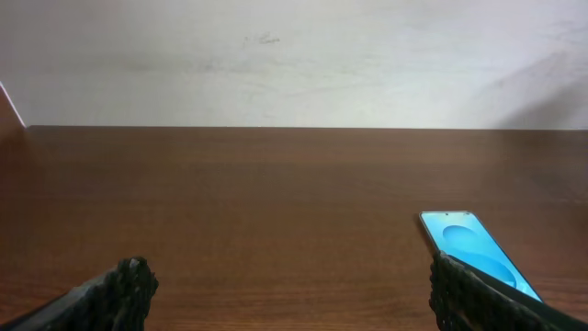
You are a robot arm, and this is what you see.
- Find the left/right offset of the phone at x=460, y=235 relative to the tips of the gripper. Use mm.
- Right: 190 millimeters.
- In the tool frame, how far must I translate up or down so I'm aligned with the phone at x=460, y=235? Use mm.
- Down: 149 millimeters.
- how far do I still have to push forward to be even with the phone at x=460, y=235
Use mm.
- Approx. 199 millimeters.
